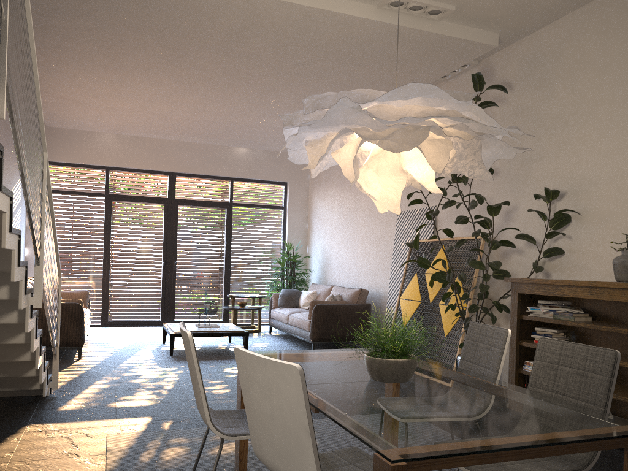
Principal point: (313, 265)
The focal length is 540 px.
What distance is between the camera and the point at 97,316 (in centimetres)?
989

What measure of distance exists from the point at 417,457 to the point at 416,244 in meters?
4.67

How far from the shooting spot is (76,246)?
32.0ft

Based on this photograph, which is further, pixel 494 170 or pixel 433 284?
pixel 433 284

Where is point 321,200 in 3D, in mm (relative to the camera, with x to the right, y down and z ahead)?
(136, -1257, 10479)

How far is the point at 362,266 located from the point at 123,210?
4.63m

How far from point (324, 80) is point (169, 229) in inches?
197

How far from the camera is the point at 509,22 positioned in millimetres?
5075

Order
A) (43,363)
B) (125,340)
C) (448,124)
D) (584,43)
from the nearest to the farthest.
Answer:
(448,124) → (43,363) → (584,43) → (125,340)

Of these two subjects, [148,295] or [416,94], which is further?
[148,295]

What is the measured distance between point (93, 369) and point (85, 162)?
497 cm

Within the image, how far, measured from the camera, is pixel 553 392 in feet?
7.84

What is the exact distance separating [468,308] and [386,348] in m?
2.96

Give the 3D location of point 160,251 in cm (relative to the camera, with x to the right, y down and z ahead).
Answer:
(-289, -27, 1027)

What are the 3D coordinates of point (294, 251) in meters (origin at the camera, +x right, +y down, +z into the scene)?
(-0.39, -0.28, 11.03)

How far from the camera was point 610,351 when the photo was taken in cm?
217

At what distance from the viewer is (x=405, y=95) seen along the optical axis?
1.96 metres

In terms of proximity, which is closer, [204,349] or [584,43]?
[584,43]

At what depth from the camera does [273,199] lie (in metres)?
11.0

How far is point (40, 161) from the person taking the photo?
3.28 meters

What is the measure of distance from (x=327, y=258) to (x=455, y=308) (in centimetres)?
443

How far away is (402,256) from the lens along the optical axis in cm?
736

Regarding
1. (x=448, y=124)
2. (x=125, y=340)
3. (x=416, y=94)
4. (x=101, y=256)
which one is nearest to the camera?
(x=416, y=94)
